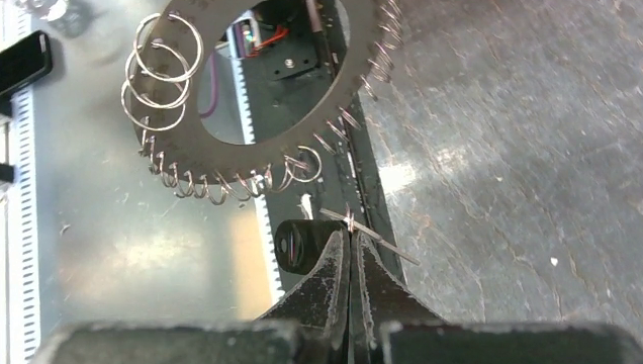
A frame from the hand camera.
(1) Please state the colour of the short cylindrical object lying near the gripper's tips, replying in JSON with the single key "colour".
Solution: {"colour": "black"}
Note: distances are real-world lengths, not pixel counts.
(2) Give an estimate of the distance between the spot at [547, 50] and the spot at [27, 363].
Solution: I'd say 29.8 inches.
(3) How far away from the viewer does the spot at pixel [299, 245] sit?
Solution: It's 6.8 inches away.
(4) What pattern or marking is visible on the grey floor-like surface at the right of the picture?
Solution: Scattered light specks
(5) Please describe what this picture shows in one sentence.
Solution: A dark gripper points down towards a work surface on which there are a large flat ring with metal wire coils along its edge, a black cylindrical object and a thin rod.
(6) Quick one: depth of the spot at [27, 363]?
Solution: Maybe 23.7 inches.
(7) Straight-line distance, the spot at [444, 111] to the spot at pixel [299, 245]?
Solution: 14.3 inches or so.
